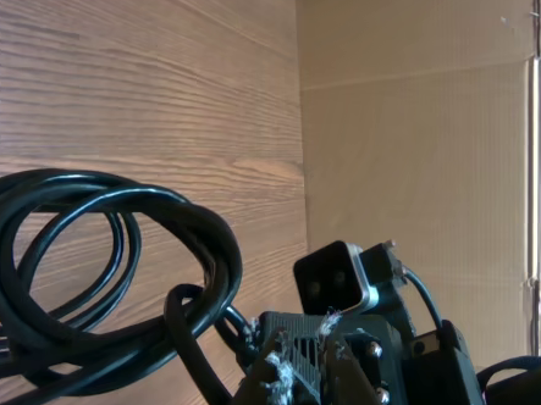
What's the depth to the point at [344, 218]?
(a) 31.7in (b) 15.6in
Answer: a
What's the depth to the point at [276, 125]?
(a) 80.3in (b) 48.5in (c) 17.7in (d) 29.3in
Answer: d
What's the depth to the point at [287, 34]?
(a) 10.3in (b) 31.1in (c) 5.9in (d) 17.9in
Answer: b
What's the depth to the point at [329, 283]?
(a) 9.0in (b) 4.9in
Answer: a
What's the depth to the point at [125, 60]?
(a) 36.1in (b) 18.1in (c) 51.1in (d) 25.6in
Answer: b
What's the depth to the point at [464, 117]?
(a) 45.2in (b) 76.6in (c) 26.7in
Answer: c
